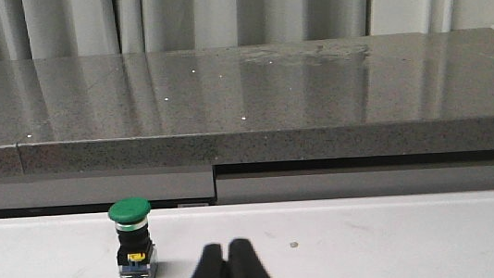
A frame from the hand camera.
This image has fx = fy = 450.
1. Give me the range from the camera to the green button. A rough figure will do.
16 in
2. In this picture, the green button is left of the gripper or right?
left
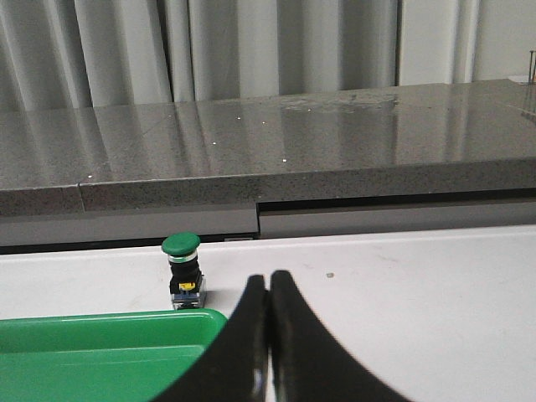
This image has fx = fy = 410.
3. Give me the range from the camera to the green button. A rough figure will do.
16 in
4. In this picture, the green button is left of the gripper or right?
left
